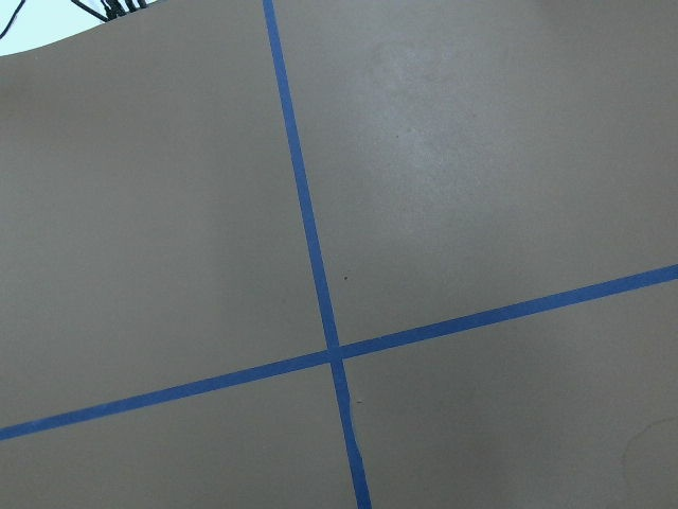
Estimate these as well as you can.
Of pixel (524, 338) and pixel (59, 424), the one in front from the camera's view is pixel (524, 338).
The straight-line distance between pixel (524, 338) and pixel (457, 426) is 8.1 centimetres.
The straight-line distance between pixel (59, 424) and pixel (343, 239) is 29.2 centimetres.
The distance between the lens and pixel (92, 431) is 41.1 centimetres.
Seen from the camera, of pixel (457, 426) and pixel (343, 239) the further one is pixel (343, 239).
